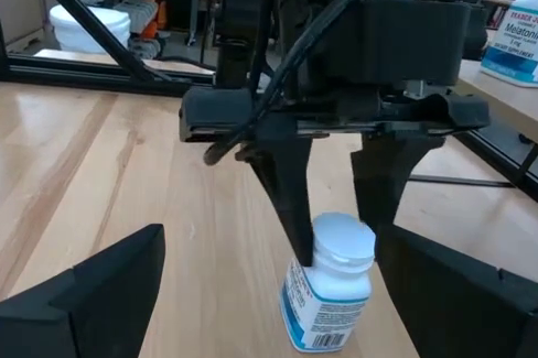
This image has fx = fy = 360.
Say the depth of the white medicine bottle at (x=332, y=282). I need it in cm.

Roughly 19.8 centimetres.

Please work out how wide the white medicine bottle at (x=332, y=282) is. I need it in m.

I'd put it at 0.048 metres.

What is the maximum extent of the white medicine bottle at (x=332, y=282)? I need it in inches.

I'd guess 3.5 inches.

